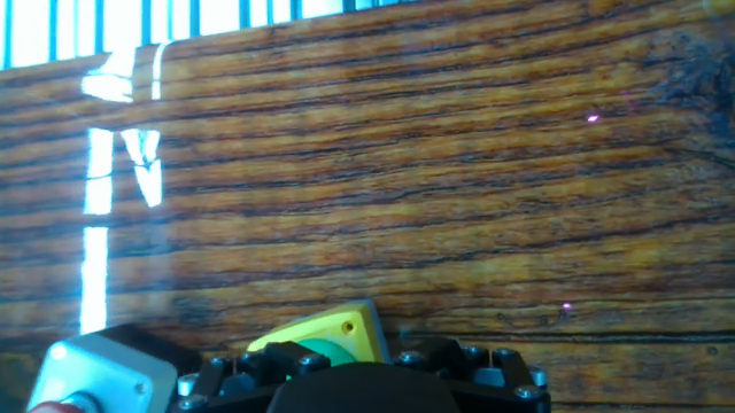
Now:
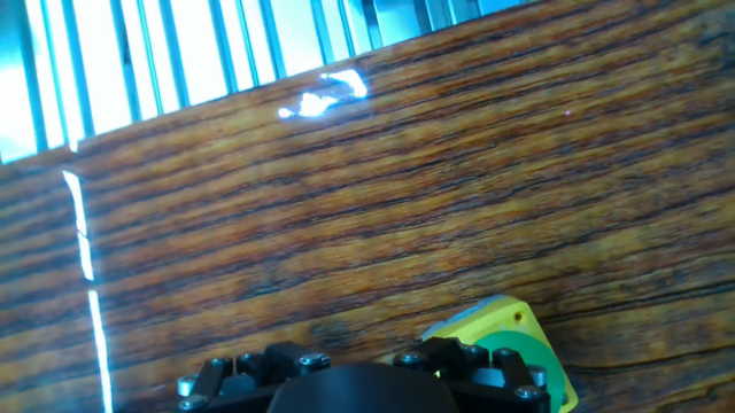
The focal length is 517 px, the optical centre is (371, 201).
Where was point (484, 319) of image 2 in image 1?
[312, 321]
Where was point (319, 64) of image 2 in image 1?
[235, 28]
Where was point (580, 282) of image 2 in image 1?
[455, 302]
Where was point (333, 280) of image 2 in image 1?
[206, 254]
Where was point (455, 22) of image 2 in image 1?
[381, 4]
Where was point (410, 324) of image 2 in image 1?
[273, 313]
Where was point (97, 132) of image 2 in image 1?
[13, 67]
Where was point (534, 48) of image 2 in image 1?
[457, 44]
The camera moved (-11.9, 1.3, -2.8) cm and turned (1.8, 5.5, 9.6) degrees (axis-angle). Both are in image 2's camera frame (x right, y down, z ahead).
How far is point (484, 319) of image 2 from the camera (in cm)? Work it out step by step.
Same point in image 1: (312, 321)
Lens distortion: small
Without the rotation = (312, 321) rotated by (-1.8, -5.5, -9.6) degrees = (283, 353)
Shift in x = 283 − 484 = -201 px
Pixels from centre = 283 − 371 = -88 px
Depth = (focal length × move right − pixels from centre × move ahead) ÷ shift = (517 × (-11.9) − (-88) × (-2.8)) ÷ (-201) = (-6152.3 − 246.4) ÷ (-201) = -6398.7 ÷ (-201) = 31.8 cm
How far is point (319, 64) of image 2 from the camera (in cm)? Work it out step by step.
Same point in image 1: (235, 28)
Lens distortion: small
Without the rotation = (235, 28) rotated by (-1.8, -5.5, -9.6) degrees = (156, 70)
Shift in x = 156 − 319 = -163 px
Pixels from centre = 156 − 371 = -215 px
Depth = (focal length × move right − pixels from centre × move ahead) ÷ shift = (517 × (-11.9) − (-215) × (-2.8)) ÷ (-163) = (-6152.3 − 602) ÷ (-163) = -6754.3 ÷ (-163) = 41.4 cm
